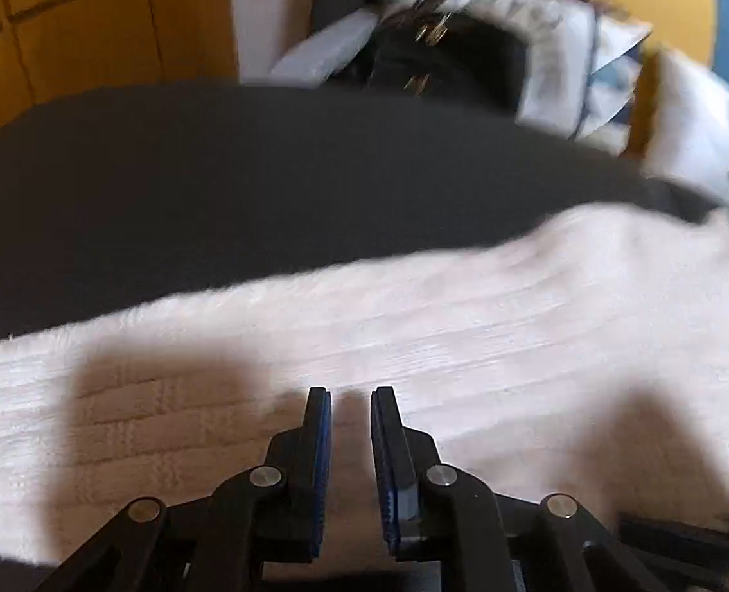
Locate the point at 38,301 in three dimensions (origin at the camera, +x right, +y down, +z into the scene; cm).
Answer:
(-20.1, 0.3, 18.3)

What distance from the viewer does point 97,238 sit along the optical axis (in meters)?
0.217

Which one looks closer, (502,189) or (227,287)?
(227,287)

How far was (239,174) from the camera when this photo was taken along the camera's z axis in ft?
0.856

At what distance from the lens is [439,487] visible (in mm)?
75

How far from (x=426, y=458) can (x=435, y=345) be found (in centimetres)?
7.8

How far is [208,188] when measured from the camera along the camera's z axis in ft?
0.822

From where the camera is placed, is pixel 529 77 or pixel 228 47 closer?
pixel 529 77

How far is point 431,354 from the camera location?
159 millimetres

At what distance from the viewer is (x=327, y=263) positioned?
0.683ft

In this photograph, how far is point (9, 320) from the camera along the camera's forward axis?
0.172 meters

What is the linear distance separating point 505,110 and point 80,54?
2.616ft

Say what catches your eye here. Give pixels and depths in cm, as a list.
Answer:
- black handbag (447, 51): 54.8 cm
- white knitted sweater (415, 334): 16.7 cm
- dark round table (222, 180): 25.7 cm

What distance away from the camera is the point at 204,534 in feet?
0.192

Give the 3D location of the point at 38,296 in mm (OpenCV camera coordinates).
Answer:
(-202, 0, 185)

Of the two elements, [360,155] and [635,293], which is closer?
[635,293]

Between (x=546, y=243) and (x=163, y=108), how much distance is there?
0.379 meters

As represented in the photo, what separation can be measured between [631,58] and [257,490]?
33.40 inches
